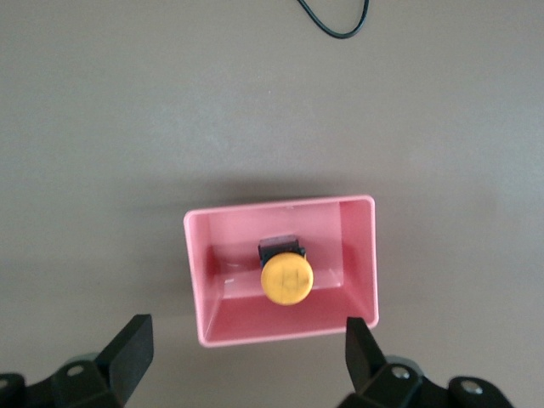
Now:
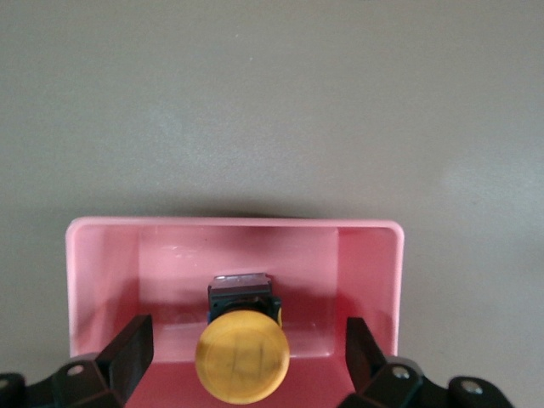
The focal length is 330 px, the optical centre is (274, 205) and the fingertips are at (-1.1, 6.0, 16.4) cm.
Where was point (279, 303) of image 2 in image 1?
[304, 251]
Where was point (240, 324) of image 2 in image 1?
[284, 260]
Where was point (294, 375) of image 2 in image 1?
[318, 296]
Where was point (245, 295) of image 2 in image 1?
[283, 247]
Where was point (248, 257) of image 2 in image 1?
[281, 225]
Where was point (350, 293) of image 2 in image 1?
[350, 243]
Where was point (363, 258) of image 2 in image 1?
[354, 219]
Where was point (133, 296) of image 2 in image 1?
[212, 256]
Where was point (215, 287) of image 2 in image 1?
[262, 246]
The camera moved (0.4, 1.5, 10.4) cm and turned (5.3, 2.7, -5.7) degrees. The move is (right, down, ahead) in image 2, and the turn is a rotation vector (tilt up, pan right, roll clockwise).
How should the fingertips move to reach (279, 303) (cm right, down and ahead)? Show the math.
In image 1: (304, 251)
Lens distortion: small
With the camera's turn undone = (304, 251) rotated by (-5.3, -2.7, 5.7) degrees = (282, 284)
Disparity in y = 284 - 303 = -19 px
Pixels from centre = 284 - 205 = 79 px
Depth = (focal length * move down - pixels from centre * move ahead) / disparity = (330 * 1.5 - 79 * 10.4) / (-19) = (495 - 821.6) / (-19) = -326.6 / (-19) = 17.2 cm
Right of the camera = (x - centre x) * depth / focal length = (279 - 274) * 17.2 / 330 = 0.3 cm
Down from the camera = (y - centre y) * depth / focal length = (303 - 205) * 17.2 / 330 = 5.1 cm
From the fingertips = (right, down, depth) - fingertips = (0.3, 5.1, 17.2) - (-1.1, 6.0, 16.4) = (1.4, -0.9, 0.8) cm
If I closed now, would that point be between the fingertips? maybe
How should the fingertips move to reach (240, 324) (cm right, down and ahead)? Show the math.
In image 1: (284, 260)
Lens distortion: small
With the camera's turn undone = (284, 260) rotated by (-5.3, -2.7, 5.7) degrees = (261, 292)
Disparity in y = 292 - 324 = -32 px
Pixels from centre = 292 - 205 = 87 px
Depth = (focal length * move down - pixels from centre * move ahead) / disparity = (330 * 1.5 - 87 * 10.4) / (-32) = (495 - 904.8) / (-32) = -409.8 / (-32) = 12.8 cm
Right of the camera = (x - centre x) * depth / focal length = (240 - 274) * 12.8 / 330 = -1.3 cm
Down from the camera = (y - centre y) * depth / focal length = (324 - 205) * 12.8 / 330 = 4.6 cm
From the fingertips = (right, down, depth) - fingertips = (-1.3, 4.6, 12.8) - (-1.1, 6.0, 16.4) = (-0.2, -1.4, -3.6) cm
If I closed now, would that point be between the fingertips? maybe
